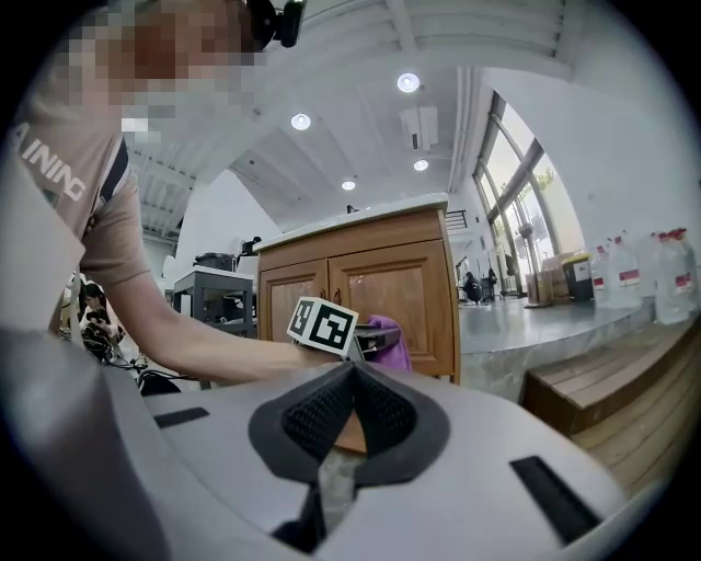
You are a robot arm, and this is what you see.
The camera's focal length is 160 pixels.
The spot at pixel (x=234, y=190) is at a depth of 3.4 meters.
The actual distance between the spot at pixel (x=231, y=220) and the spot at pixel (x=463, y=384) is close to 4.8 meters.
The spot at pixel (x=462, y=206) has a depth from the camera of 5.6 meters.
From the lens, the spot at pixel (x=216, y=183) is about 2.8 meters away.
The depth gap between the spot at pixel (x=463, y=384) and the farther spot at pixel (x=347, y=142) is 4.2 meters.
